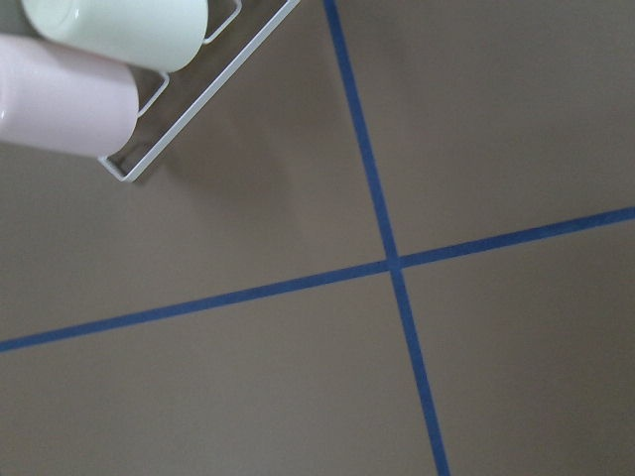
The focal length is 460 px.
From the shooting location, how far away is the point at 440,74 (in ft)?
1.200

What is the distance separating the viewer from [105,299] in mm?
405

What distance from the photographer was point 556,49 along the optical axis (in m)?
0.355

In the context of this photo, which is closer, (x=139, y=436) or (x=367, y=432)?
(x=367, y=432)

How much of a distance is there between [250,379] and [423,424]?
5.78 inches

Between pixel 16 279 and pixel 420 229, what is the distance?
0.359 metres

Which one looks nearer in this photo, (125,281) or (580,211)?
(580,211)

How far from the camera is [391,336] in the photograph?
1.232 feet

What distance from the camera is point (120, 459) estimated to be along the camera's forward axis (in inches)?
16.01

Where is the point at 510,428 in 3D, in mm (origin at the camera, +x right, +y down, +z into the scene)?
(153, 150, 366)

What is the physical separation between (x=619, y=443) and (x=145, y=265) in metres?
0.410

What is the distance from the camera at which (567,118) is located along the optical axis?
35.5 cm

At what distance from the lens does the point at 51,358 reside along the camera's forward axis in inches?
16.23

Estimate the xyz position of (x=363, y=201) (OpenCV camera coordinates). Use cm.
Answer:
(3.7, -3.2, 37.5)

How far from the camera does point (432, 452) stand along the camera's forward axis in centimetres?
37.4

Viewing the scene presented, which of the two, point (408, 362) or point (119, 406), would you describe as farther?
point (119, 406)

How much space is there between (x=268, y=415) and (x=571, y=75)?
1.196ft

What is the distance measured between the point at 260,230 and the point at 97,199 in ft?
0.485

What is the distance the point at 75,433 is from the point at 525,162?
0.448 meters

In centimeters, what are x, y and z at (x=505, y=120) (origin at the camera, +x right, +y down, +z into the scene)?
(14.7, -9.4, 36.1)

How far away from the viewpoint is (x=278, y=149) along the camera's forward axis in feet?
1.255
